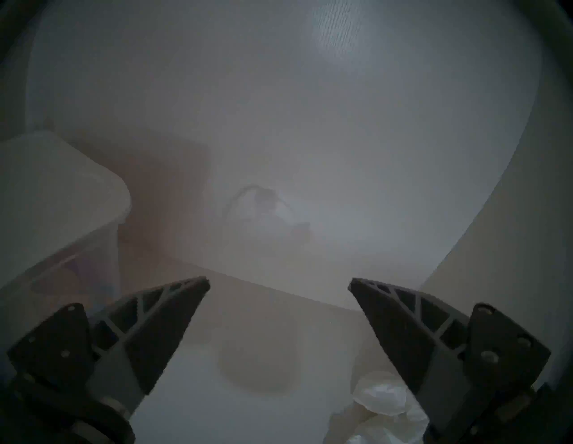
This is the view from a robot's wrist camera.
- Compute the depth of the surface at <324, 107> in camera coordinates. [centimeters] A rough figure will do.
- 30 cm, roughly.
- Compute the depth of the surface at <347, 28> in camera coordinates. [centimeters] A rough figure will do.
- 24 cm, roughly.
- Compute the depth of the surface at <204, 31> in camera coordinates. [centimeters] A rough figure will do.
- 26 cm, roughly.
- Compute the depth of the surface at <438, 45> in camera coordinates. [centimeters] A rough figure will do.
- 23 cm, roughly.
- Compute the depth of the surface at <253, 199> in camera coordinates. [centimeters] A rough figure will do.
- 38 cm, roughly.
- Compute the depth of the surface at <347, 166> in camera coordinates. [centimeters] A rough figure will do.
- 33 cm, roughly.
